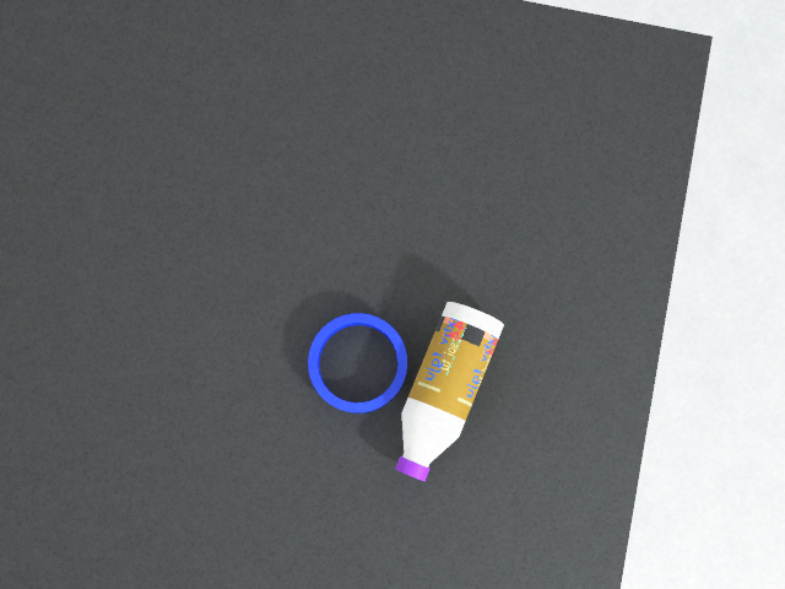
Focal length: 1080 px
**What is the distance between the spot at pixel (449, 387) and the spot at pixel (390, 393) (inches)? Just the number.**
2.5

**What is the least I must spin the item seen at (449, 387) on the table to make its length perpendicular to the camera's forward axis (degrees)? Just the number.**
68

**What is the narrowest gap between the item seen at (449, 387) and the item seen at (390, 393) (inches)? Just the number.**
0.4

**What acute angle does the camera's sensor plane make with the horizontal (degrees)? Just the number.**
7

